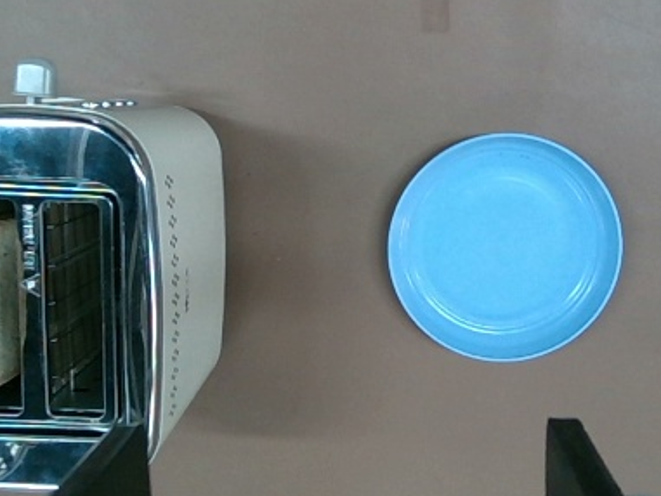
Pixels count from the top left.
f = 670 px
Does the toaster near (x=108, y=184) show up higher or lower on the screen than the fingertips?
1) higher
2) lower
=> 1
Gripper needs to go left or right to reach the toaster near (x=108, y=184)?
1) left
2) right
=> 1
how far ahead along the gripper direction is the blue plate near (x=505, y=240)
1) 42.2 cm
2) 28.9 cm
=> 1
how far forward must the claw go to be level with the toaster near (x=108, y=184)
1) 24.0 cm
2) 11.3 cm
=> 1
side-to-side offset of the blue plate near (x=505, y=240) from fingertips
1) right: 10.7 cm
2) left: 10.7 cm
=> 1
